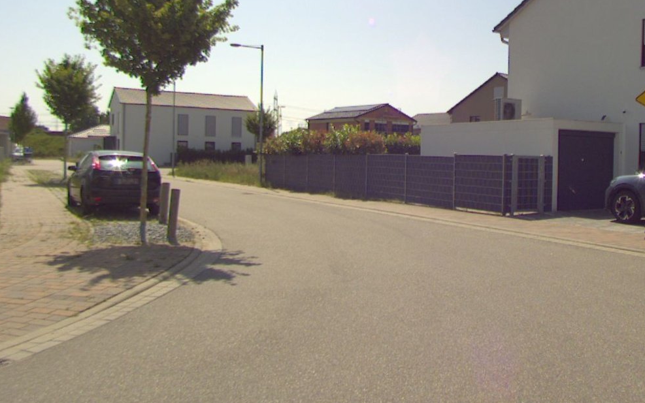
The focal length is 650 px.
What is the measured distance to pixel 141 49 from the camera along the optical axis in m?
12.3

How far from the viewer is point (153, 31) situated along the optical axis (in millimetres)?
11775

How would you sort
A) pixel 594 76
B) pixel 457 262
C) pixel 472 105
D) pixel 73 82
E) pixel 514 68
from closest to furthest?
pixel 457 262
pixel 594 76
pixel 514 68
pixel 73 82
pixel 472 105

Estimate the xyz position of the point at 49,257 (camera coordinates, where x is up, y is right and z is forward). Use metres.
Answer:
(-0.74, -3.74, 9.65)

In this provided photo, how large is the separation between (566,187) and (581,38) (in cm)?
517

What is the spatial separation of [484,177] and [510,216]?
70.2 inches

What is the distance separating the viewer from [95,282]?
26.7 feet

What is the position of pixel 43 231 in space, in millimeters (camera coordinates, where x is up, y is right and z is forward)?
(-494, -4918, 12399)

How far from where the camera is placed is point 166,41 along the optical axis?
12.0 meters

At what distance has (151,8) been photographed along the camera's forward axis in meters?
12.0

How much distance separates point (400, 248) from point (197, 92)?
6656 centimetres

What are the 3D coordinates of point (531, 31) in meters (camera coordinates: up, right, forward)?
(5.50, 7.04, 20.88)

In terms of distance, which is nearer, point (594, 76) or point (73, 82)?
point (594, 76)

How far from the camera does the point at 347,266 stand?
9.08 m

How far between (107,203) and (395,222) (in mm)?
6847

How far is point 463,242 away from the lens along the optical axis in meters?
11.2

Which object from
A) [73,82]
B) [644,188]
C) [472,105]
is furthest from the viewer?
[472,105]

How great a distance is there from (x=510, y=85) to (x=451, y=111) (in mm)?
45153

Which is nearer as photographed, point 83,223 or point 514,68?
point 83,223

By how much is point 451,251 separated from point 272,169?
20739 millimetres

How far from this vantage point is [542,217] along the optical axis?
1472 centimetres

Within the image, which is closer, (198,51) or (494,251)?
(494,251)

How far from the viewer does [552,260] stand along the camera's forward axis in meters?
9.18
